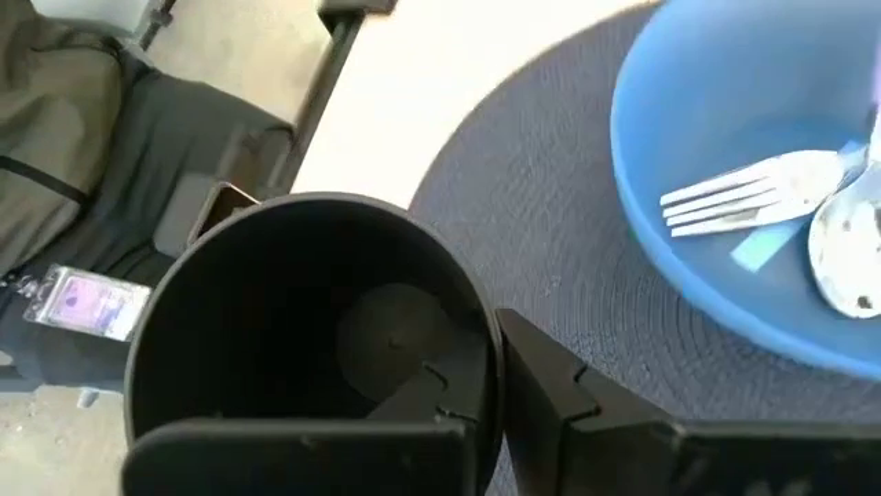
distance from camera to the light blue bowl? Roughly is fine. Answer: 197 mm.
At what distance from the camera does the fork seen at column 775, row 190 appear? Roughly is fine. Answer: 188 mm.
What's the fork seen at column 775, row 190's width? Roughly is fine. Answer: 26 mm.
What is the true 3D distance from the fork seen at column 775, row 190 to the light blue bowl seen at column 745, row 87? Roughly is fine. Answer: 49 mm.
